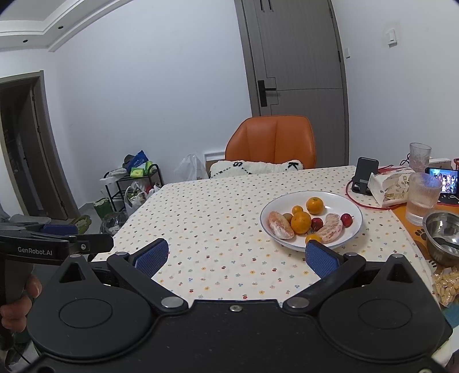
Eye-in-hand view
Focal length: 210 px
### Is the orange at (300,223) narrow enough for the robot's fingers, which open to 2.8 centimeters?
no

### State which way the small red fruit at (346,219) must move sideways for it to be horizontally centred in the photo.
left

